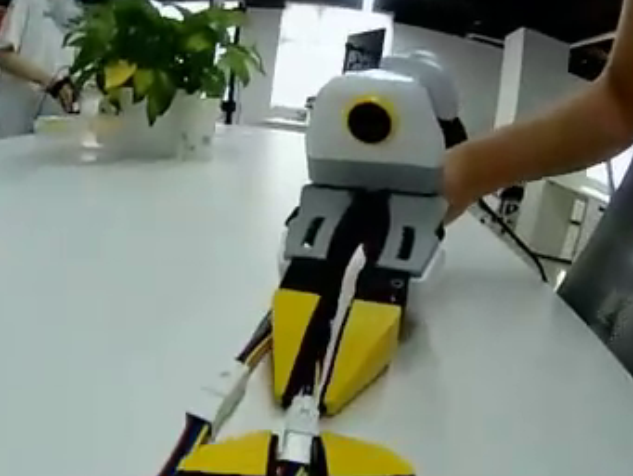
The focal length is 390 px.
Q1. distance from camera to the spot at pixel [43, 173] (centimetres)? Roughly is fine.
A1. Maybe 46 cm.

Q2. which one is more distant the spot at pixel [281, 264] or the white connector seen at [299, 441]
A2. The farther one is the spot at pixel [281, 264].

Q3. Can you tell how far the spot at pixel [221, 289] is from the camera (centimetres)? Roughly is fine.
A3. It's roughly 23 cm from the lens.

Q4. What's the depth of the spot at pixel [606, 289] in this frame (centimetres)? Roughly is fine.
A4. 26 cm from the camera.

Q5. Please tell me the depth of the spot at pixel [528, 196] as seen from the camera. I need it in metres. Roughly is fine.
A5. I'd say 3.63 m.

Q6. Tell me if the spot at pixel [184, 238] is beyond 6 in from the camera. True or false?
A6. true

